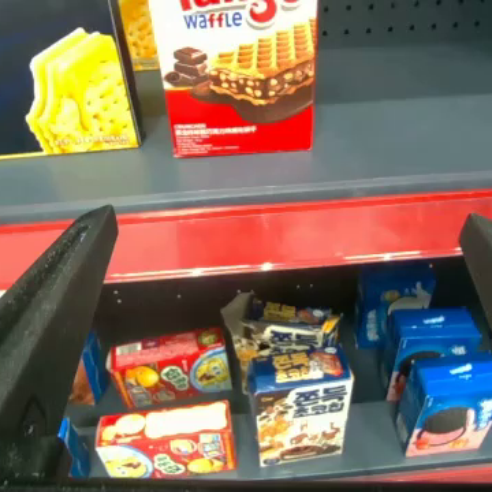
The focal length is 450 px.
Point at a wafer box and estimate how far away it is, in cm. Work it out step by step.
Location: (235, 45)
Opposite edges: (163, 78), (315, 78)
Size in the image = 315 - 163 = 152 px
Real size ≈ 9.4 cm
Depth = focal length × real size / size in the image = 450 × 9.4 / 152 = 27.8 cm
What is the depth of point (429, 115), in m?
0.357
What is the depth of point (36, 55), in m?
0.283
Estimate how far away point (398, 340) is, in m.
0.549
